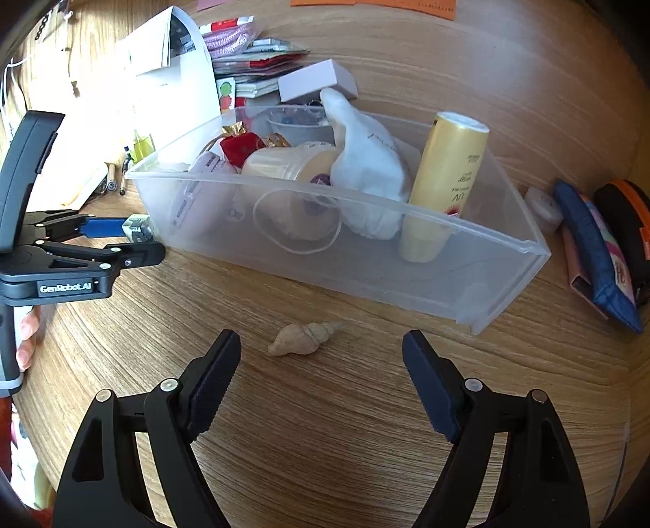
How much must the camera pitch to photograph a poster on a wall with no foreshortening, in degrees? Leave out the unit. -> 48
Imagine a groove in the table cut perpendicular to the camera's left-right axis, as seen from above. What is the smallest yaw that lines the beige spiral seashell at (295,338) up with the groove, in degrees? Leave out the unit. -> 71
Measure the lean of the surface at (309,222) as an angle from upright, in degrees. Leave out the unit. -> 7
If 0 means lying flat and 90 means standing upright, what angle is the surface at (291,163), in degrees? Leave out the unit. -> 25
